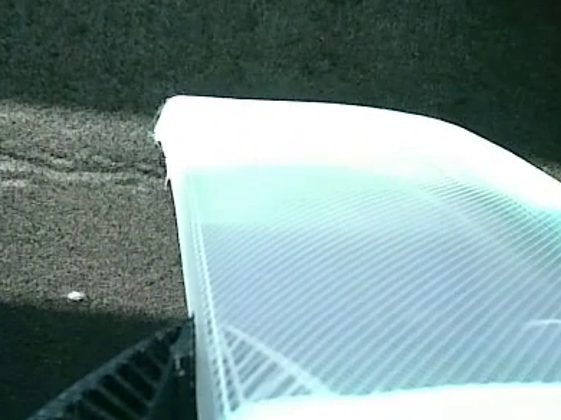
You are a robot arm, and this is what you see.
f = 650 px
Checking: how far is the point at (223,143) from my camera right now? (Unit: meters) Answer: I'd estimate 0.234 m.
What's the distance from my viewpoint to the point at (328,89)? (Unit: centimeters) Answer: Roughly 28.5 cm.
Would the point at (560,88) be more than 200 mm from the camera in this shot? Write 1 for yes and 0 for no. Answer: 1
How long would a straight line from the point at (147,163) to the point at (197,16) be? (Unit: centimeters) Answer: About 6.5 cm, straight-line.
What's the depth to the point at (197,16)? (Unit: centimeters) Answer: Depth: 27.5 cm.
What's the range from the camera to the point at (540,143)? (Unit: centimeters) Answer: Roughly 30.2 cm from the viewpoint.
